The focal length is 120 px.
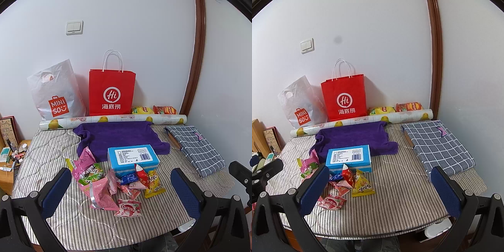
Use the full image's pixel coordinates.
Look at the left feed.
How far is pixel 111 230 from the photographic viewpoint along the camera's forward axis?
0.206m

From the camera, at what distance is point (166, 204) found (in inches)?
11.19

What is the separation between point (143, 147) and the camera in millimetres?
410

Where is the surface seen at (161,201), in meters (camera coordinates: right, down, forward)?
(0.110, 0.224, 0.295)

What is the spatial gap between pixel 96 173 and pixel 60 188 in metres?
0.223

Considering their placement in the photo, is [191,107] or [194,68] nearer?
[194,68]

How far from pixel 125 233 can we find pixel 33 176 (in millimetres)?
343

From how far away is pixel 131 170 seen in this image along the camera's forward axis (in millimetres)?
350

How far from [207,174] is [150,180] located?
270 millimetres

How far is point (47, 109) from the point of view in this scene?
493 millimetres

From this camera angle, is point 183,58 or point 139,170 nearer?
point 139,170

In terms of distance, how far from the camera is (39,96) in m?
0.446

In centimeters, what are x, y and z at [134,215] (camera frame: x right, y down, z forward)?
(2.3, 22.1, 23.5)

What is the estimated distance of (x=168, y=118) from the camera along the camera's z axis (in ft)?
2.268

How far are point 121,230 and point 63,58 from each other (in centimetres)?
76.3

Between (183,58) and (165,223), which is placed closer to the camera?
(165,223)

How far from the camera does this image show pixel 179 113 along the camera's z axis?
2.996 feet
